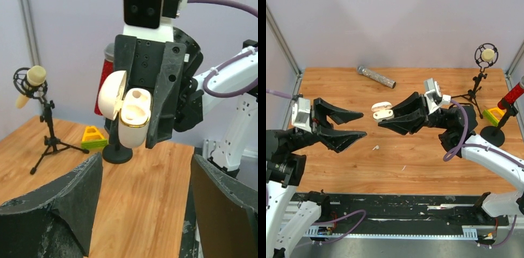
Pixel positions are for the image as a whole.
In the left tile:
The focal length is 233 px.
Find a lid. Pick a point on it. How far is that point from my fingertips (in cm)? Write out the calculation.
Where the fingertips would meet: pixel (146, 158), depth ~ 14.9 cm
Lid: pixel (111, 92), depth ~ 16.3 cm
Ahead = object depth - fingertip depth = 16.3 - 14.9 = 1.4 cm
Right of the fingertips ~ -2.5 cm
Down from the fingertips ~ -4.4 cm
Distance = sqrt(ahead**2 + right**2 + down**2) = sqrt(1.4**2 + (-2.5)**2 + (-4.4)**2) = 5.3 cm
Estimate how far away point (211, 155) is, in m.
0.627
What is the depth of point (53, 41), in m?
0.895
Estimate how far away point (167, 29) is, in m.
0.265
